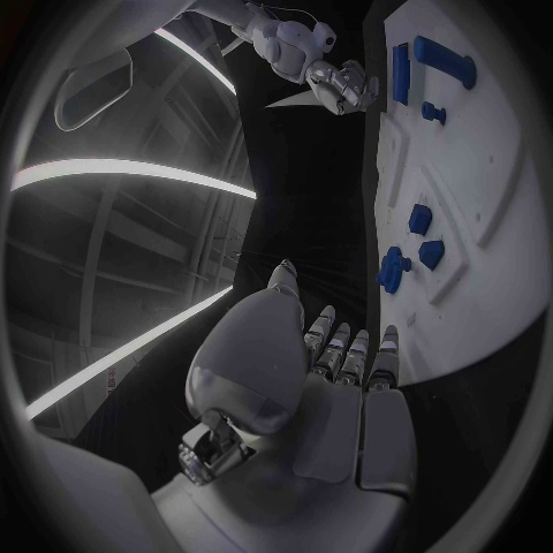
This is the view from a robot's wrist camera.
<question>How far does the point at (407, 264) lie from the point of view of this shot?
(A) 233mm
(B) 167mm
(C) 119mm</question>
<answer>C</answer>
